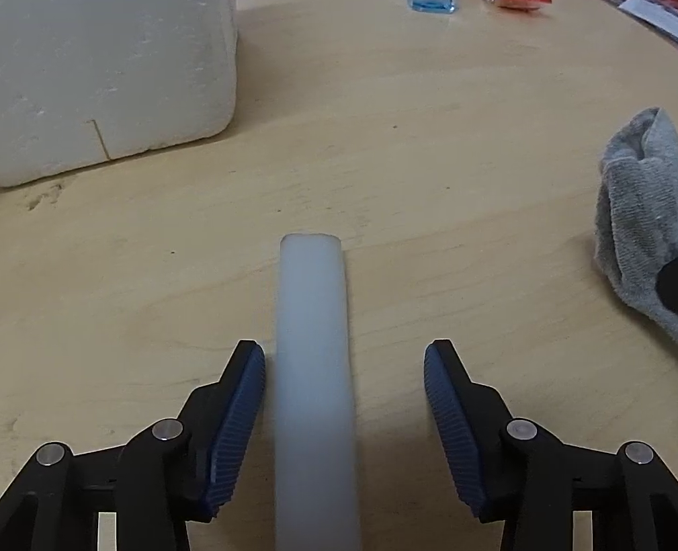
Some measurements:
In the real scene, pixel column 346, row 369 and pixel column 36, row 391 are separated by 117 millimeters, point to point.
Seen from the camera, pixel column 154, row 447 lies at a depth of 73 millimeters.
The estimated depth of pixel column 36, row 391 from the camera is 121 millimeters.
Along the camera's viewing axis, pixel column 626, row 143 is 120 millimeters out.
